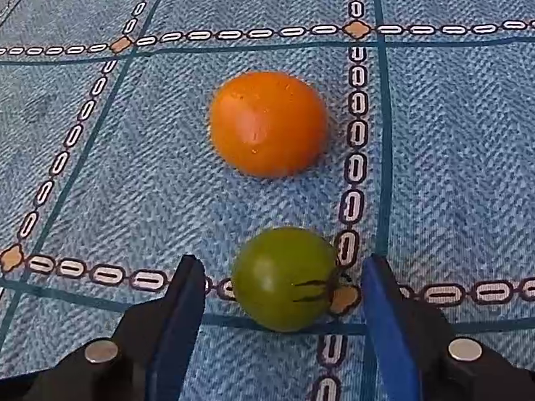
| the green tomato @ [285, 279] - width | 3 cm |
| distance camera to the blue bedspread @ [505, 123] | 16 cm |
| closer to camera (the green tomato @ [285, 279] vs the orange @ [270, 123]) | the green tomato |
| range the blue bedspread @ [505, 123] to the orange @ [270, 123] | 9 cm |
